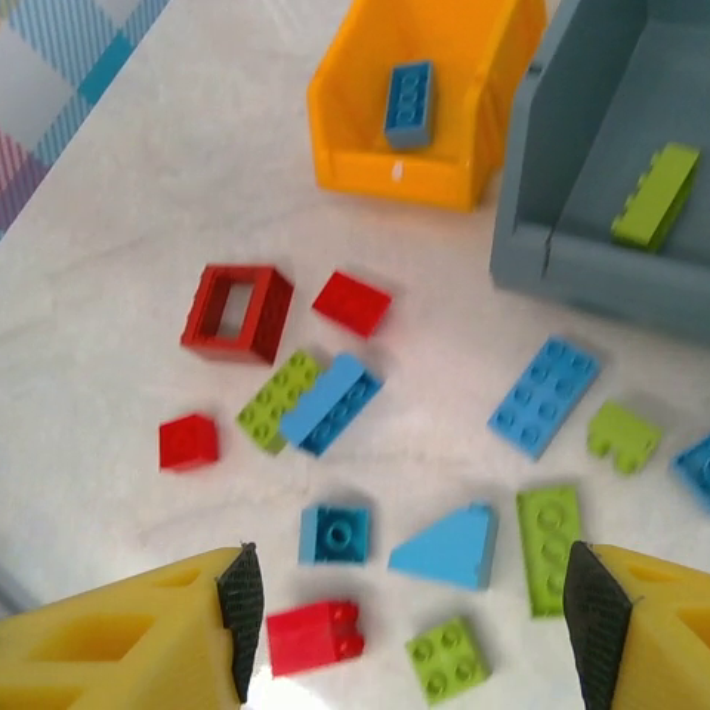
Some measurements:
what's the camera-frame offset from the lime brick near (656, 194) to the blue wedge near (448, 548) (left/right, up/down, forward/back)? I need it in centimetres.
left: 11.8 centimeters; down: 18.8 centimeters; back: 2.9 centimeters
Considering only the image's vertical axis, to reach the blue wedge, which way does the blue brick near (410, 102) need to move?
down
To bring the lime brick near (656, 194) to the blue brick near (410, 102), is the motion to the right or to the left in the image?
left
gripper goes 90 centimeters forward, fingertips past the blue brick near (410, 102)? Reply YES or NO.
YES
